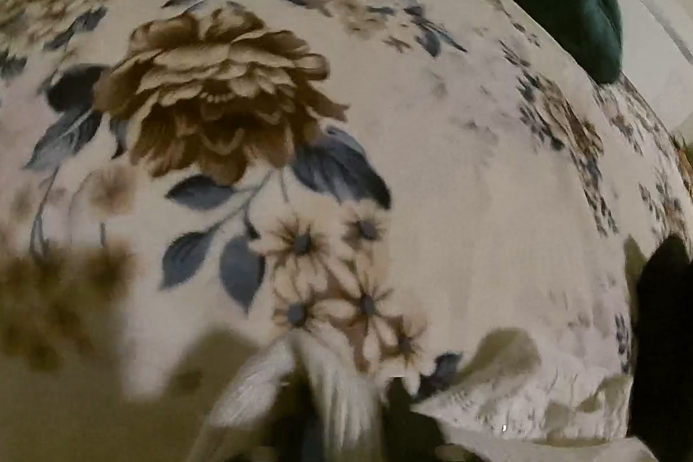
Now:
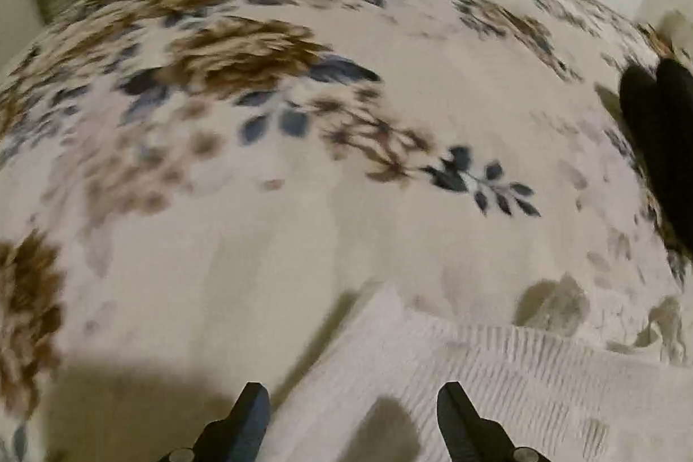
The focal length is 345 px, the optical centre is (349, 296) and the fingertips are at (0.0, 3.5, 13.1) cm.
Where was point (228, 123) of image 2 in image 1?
[152, 236]
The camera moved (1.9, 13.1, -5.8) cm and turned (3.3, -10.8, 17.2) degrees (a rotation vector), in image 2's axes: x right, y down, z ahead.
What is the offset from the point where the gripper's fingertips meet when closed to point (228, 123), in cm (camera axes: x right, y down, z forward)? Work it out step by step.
Same point in image 1: (152, 236)
Lens distortion: too large to triangulate
Estimated depth ≈ 22.0 cm
Right of the camera ≈ -8.9 cm
Down from the camera ≈ -12.7 cm
Offset = (right, down, depth) - fingertips = (-8.9, -12.7, 22.0) - (0.0, 3.5, 13.1) = (-8.9, -16.2, 8.9) cm
Between the fingers? no
